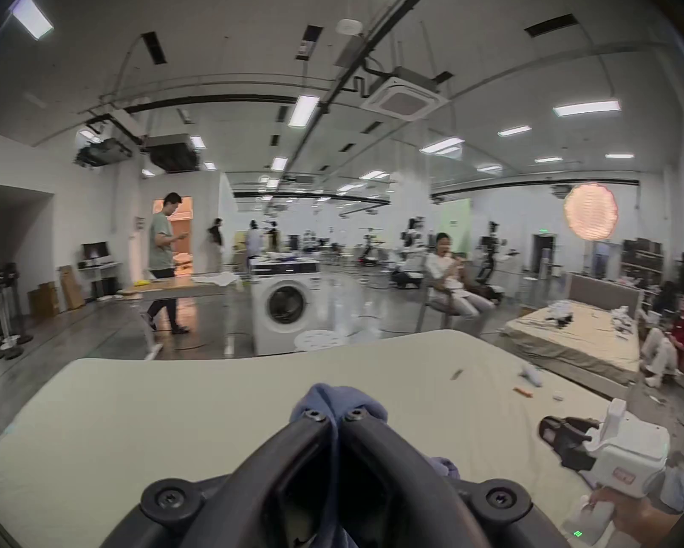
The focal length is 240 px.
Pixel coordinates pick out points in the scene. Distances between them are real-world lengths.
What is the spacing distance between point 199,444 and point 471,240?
5.704m

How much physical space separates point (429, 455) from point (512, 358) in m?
0.745

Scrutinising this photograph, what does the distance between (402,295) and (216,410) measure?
14.645ft

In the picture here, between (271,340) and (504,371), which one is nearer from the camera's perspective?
(504,371)

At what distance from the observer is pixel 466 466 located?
37.8 cm

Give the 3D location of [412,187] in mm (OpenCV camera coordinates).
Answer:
(2248, -2760, 7203)

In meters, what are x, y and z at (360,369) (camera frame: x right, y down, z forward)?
(0.073, 0.356, 0.857)

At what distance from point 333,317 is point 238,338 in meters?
1.345

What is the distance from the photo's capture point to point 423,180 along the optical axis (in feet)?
23.791

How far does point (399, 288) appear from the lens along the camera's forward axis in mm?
5299

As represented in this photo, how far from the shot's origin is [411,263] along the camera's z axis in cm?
530.5

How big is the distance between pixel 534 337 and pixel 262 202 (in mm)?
7896

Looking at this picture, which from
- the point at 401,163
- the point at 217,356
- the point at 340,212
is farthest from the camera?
the point at 340,212

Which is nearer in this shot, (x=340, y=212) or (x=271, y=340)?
(x=271, y=340)

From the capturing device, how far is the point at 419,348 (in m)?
1.035

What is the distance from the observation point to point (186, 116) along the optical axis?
215.34 inches

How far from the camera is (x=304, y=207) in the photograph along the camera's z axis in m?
7.869

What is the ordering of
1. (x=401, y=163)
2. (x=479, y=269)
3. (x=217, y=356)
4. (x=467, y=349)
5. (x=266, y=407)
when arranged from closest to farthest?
(x=266, y=407) → (x=467, y=349) → (x=217, y=356) → (x=479, y=269) → (x=401, y=163)

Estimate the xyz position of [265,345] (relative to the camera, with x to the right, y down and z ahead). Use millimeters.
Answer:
(-685, 630, 2013)

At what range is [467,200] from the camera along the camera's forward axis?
4920mm

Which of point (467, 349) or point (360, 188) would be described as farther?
point (360, 188)

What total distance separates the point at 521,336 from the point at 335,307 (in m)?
2.756

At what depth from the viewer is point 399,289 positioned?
5.283 metres
